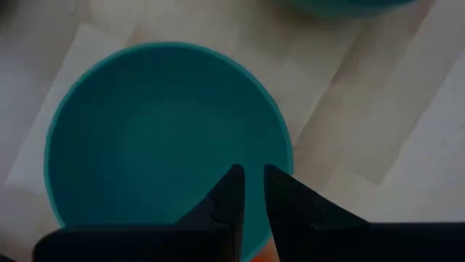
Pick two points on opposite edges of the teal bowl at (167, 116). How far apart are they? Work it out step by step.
Real span ≈ 14.7 cm
Edges: (52, 120), (292, 165)
Span in pixels = sqrt((292 - 52)^2 + (165 - 120)^2) = 244 px
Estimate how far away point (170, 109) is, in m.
0.184
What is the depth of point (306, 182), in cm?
21.3
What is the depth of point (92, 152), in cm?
16.6
